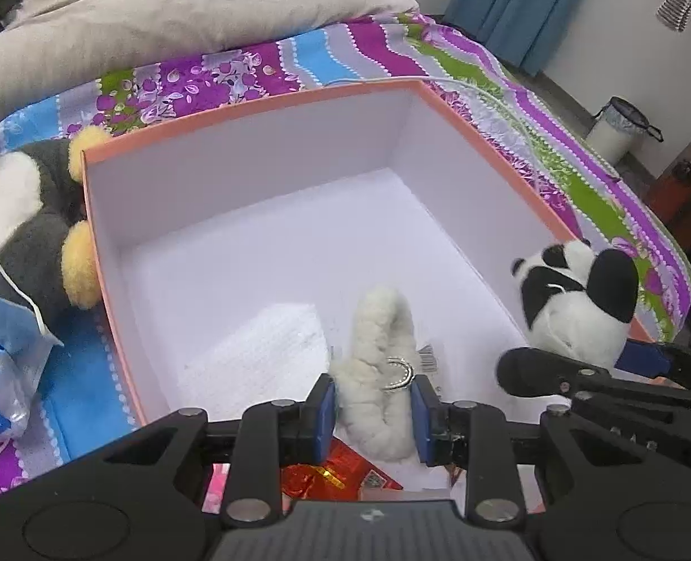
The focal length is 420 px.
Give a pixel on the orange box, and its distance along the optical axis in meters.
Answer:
(240, 107), 0.299 meters

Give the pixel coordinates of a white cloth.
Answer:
(257, 350)

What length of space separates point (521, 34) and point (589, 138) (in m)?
0.642

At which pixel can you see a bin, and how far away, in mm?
[621,124], 1520 mm

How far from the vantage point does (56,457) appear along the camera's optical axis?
0.792 feet

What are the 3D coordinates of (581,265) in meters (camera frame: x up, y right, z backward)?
(0.010, 0.140, -0.224)

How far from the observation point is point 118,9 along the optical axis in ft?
1.320

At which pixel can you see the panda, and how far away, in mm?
[573, 305], 192 mm

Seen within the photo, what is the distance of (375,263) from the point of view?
1.264 ft

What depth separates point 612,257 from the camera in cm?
18.5

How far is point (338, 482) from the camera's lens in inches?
10.36

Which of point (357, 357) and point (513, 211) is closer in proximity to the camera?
point (357, 357)

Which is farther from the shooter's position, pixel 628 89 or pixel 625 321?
pixel 628 89

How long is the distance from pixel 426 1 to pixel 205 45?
6.188 ft

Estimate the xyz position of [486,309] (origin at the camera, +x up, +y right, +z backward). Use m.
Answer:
(-0.027, 0.130, -0.377)

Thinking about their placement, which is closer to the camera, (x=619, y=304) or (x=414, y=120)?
(x=619, y=304)

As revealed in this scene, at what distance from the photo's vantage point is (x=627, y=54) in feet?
4.880

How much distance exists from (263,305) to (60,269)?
0.544ft

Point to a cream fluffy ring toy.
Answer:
(378, 378)

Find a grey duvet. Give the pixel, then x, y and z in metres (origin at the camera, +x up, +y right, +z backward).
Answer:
(161, 0), at (0.375, -0.254, -0.437)

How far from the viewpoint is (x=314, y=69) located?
1.746 feet

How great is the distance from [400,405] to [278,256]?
0.834ft

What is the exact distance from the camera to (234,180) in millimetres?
357
